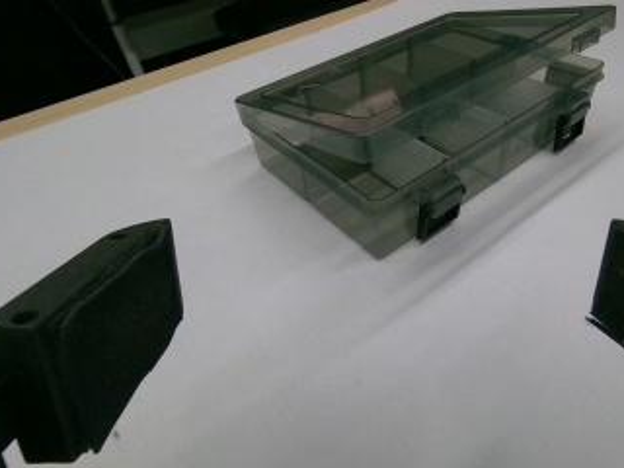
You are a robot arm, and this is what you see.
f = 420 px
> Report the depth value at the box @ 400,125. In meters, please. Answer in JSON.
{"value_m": 0.189}
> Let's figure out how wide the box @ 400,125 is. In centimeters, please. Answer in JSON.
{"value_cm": 21.2}
